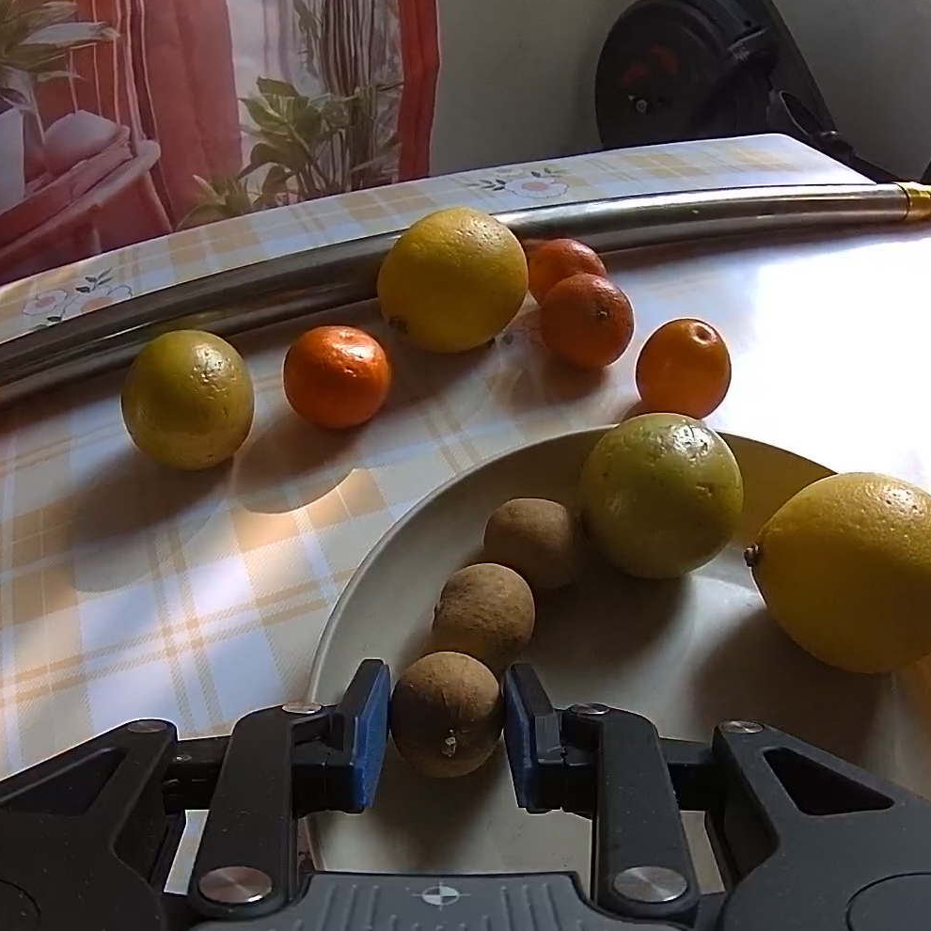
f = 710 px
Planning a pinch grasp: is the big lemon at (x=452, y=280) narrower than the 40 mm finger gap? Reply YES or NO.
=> NO
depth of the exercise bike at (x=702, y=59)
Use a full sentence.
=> The camera's distance to the exercise bike at (x=702, y=59) comes out to 973 mm.
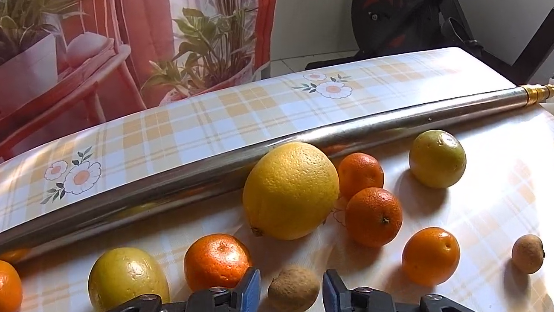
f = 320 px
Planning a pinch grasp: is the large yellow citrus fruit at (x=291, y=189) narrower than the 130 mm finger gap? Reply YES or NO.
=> YES
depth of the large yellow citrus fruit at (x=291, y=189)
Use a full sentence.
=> The camera's distance to the large yellow citrus fruit at (x=291, y=189) comes out to 178 mm.
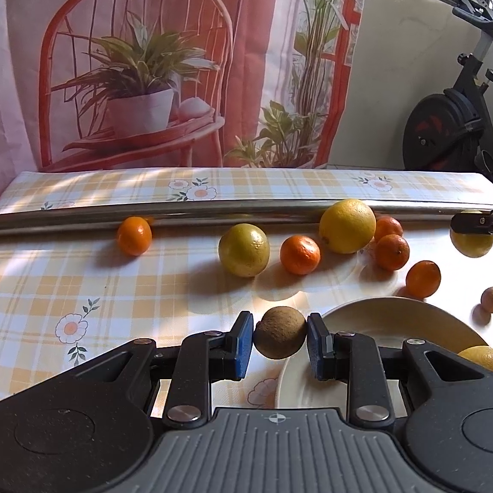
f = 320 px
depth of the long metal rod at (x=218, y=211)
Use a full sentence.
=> The camera's distance to the long metal rod at (x=218, y=211) comes out to 332 mm.
